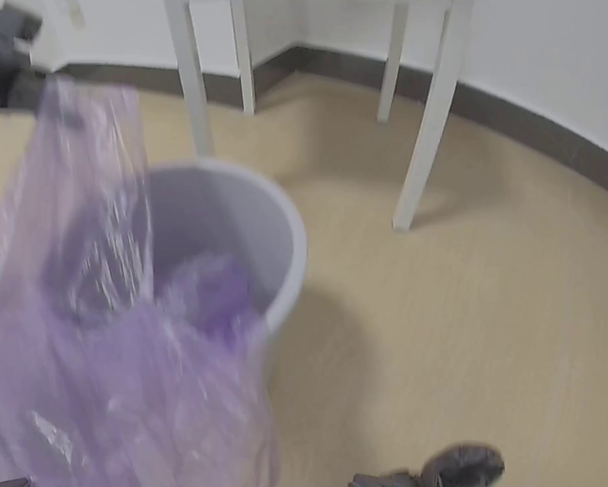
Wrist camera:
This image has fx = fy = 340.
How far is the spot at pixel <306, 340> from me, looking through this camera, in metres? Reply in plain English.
Relative to the camera, the spot at pixel <306, 340> sits at a depth of 0.470 m.
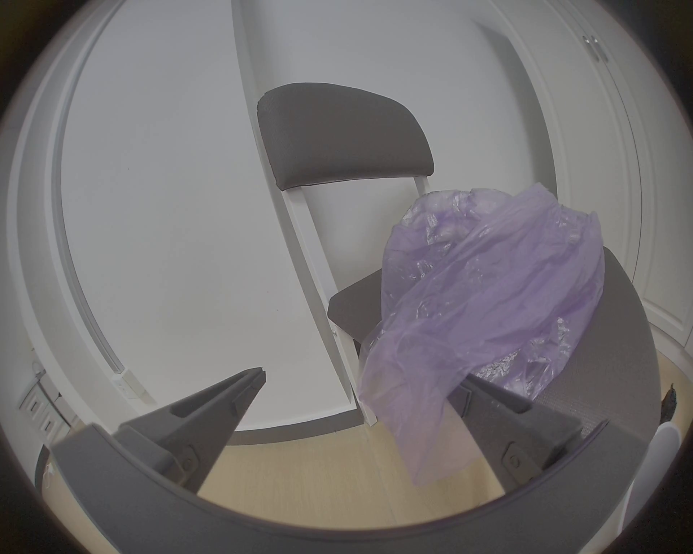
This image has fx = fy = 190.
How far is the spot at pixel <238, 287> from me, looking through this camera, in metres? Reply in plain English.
Relative to the camera, the spot at pixel <238, 287> sits at a depth of 0.300 m.
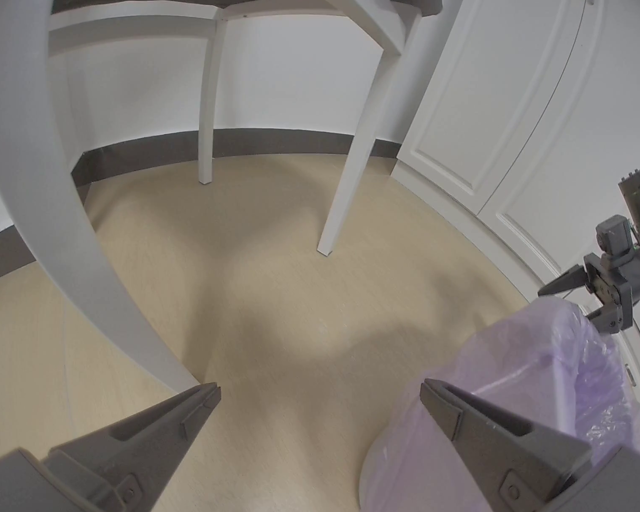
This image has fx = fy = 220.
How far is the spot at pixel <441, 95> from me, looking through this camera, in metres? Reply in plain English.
Relative to the camera, the spot at pixel <441, 95> sits at a depth of 0.626 m.
